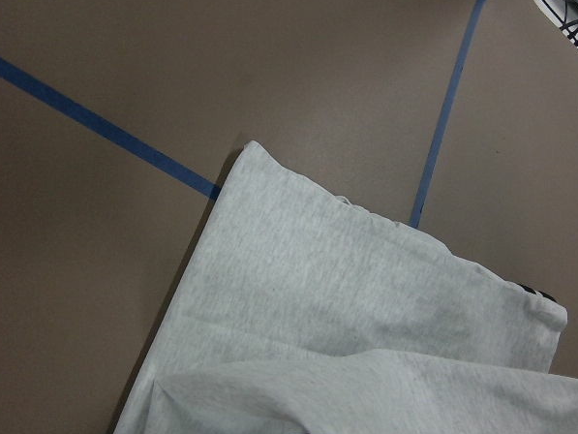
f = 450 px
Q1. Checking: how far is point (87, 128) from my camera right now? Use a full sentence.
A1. Point (87, 128) sits 10.6 inches from the camera.

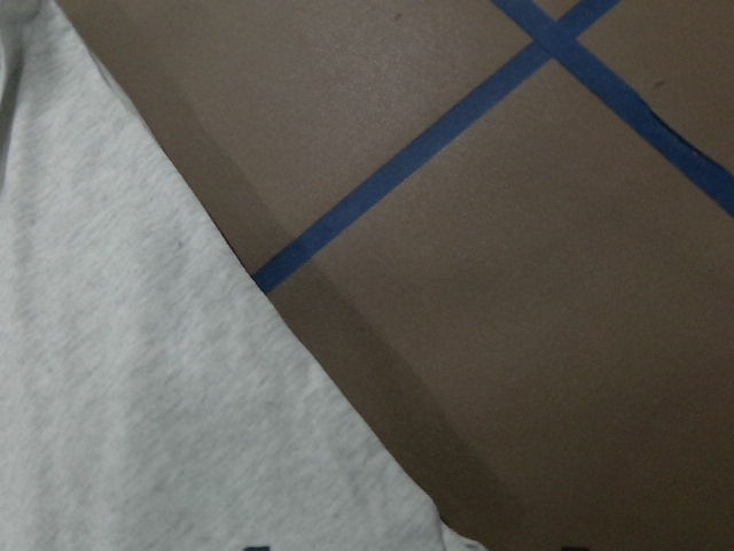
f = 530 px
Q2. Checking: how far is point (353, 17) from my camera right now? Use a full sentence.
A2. Point (353, 17) sits 8.6 inches from the camera.

